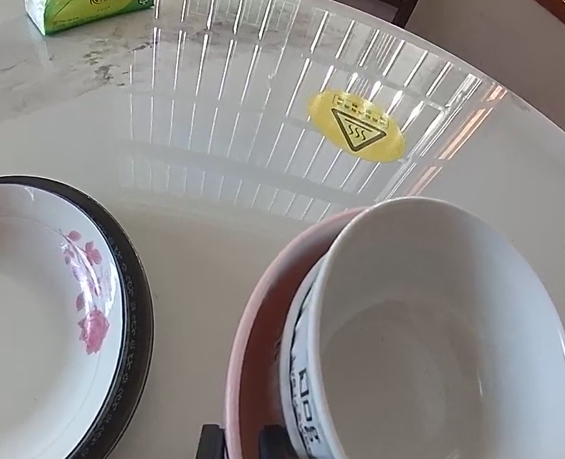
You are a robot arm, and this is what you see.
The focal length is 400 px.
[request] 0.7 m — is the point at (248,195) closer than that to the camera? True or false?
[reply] True
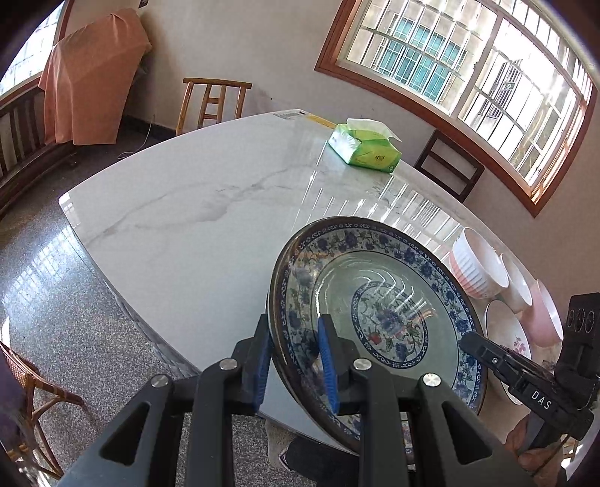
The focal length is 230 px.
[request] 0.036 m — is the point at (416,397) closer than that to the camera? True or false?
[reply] False
